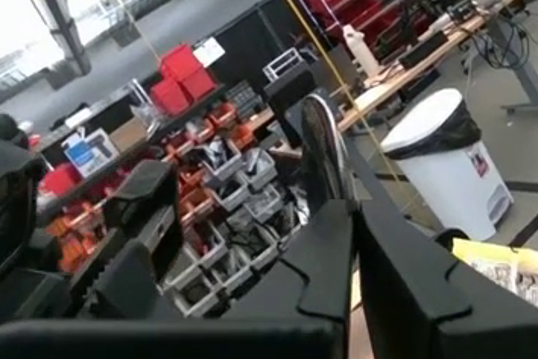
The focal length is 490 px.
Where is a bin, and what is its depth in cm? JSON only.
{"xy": [433, 146], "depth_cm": 204.5}
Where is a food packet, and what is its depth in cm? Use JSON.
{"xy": [529, 271], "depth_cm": 37.3}
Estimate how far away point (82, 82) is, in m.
4.524
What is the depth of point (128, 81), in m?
4.605
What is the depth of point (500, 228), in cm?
216.5
